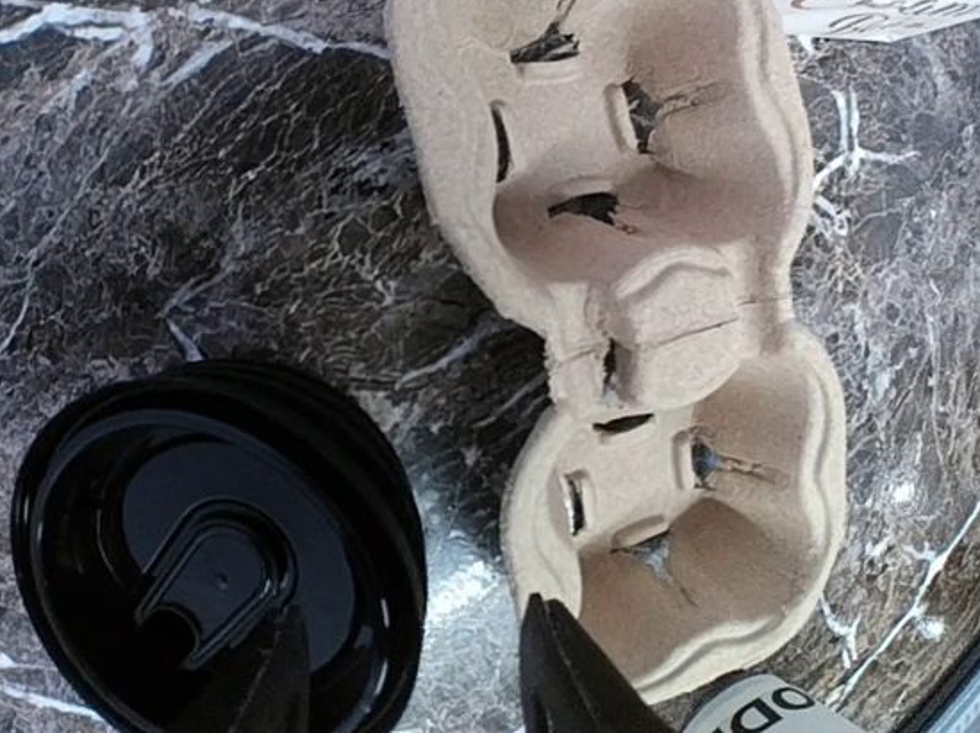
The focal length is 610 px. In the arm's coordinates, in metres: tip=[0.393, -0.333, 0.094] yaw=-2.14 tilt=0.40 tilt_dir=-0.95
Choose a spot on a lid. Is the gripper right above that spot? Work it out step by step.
Lid: at (211, 564)
Where the gripper would land: (399, 580)
Error right in the picture ≈ -0.038 m
Error up in the picture ≈ 0.000 m
Picture right, in the arm's axes = (cos(yaw), sin(yaw)) = (cos(-2.14), sin(-2.14)) = (-0.539, -0.842)
Picture up, in the arm's axes = (-sin(yaw), cos(yaw)) = (0.842, -0.539)
Move = error right × picture right + error up × picture up = -0.038 × (-0.539, -0.842) + 0.000 × (0.842, -0.539) = (0.020, 0.032) m
Target = tip + move = (0.393, -0.333) + (0.020, 0.032) = (0.413, -0.301) m
Distance to move = √(0.020² + 0.032²) = 0.038 m
Lined up (within 0.02 m)? 0.038 ≥ 0.02, so no
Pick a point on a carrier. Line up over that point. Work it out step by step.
Carrier: at (648, 234)
Where the gripper would land: (399, 580)
Error right in the picture ≈ 0.065 m
Error up in the picture ≈ 0.068 m
Picture right, in the arm's axes = (cos(yaw), sin(yaw)) = (cos(-2.14), sin(-2.14)) = (-0.539, -0.842)
Picture up, in the arm's axes = (-sin(yaw), cos(yaw)) = (0.842, -0.539)
Move = error right × picture right + error up × picture up = 0.065 × (-0.539, -0.842) + 0.068 × (0.842, -0.539) = (0.022, -0.091) m
Target = tip + move = (0.393, -0.333) + (0.022, -0.091) = (0.415, -0.424) m
Distance to move = √(0.022² + (-0.091)²) = 0.094 m
Lined up already (within 0.02 m)? 0.094 ≥ 0.02, so no
